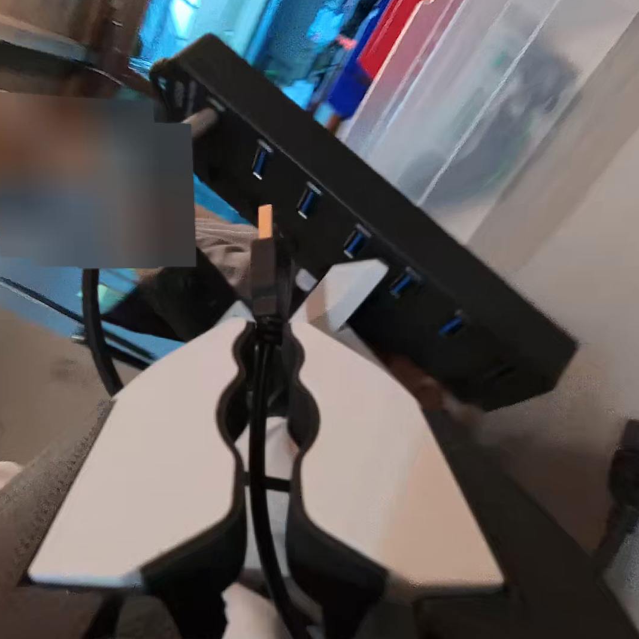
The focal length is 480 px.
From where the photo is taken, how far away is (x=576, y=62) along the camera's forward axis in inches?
13.89

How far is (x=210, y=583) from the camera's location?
0.068 metres

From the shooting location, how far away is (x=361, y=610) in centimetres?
6.9

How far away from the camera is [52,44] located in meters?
4.546

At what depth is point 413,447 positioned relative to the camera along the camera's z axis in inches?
3.45

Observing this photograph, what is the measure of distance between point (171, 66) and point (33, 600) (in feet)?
0.548

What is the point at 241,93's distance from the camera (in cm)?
16.7

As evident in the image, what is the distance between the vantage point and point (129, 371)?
3.578 feet

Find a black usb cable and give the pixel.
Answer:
(257, 431)

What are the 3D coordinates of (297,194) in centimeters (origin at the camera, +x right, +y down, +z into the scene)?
(-1.0, -4.4, 17.5)

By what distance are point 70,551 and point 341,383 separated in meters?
0.060

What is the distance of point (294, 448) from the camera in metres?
0.301

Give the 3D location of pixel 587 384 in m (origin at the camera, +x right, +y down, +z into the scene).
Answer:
(0.114, 0.030, 0.224)
